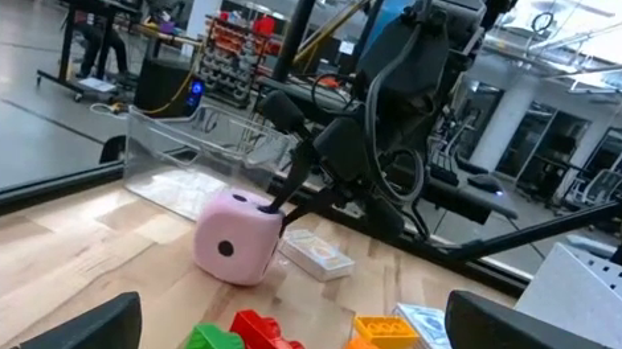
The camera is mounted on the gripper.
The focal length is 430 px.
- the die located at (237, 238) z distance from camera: 42.8 cm
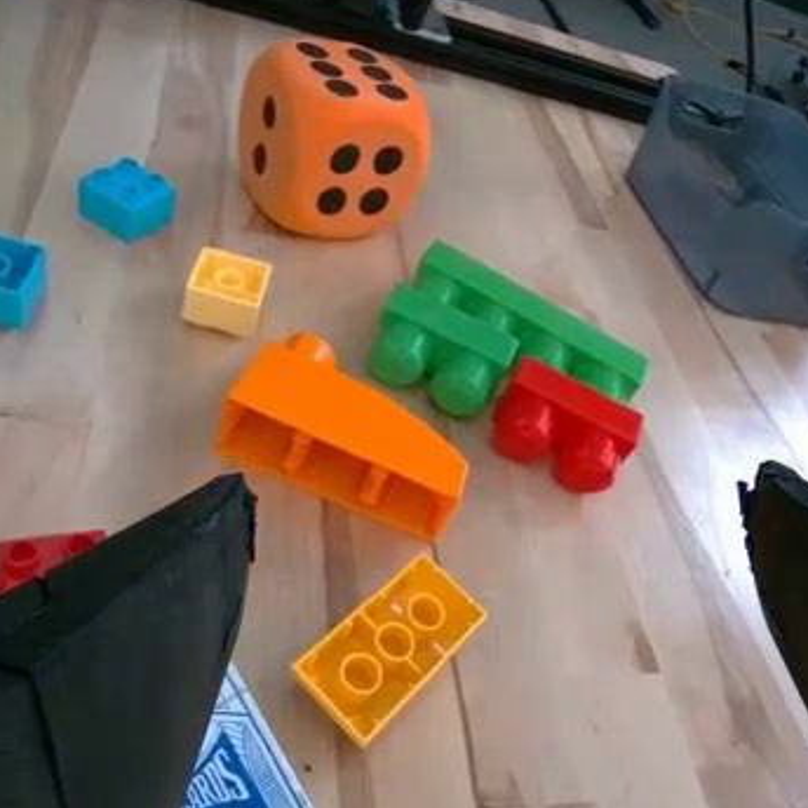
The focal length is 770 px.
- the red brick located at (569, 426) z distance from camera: 34.4 cm
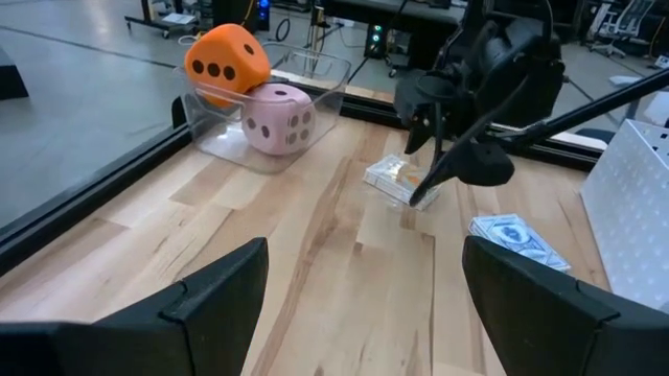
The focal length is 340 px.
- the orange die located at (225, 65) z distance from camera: 42.2 cm
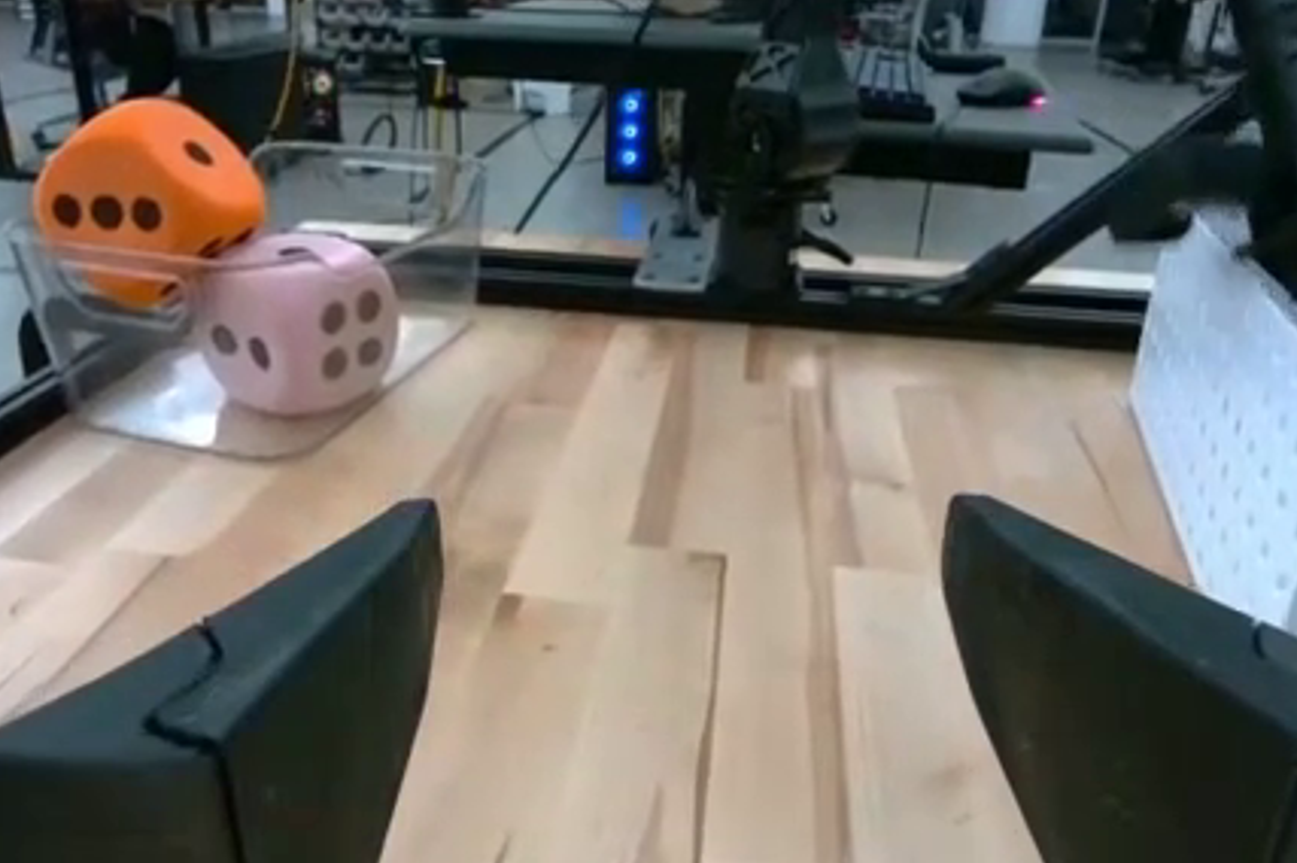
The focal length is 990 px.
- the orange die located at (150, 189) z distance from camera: 47.8 cm
